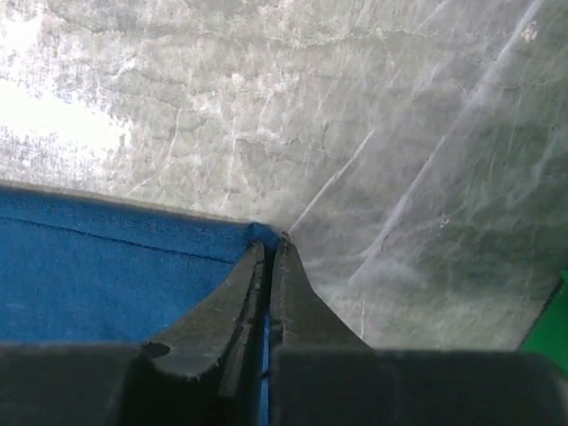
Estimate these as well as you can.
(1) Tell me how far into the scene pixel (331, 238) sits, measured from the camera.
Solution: 149mm
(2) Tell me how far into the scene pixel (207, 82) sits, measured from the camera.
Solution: 127mm
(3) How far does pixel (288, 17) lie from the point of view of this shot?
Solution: 119mm
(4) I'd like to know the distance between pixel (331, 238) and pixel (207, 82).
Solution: 56mm
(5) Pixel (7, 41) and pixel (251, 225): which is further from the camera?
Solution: Pixel (251, 225)
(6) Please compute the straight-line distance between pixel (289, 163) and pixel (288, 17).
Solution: 38mm
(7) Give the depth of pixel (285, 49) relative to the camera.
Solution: 123mm
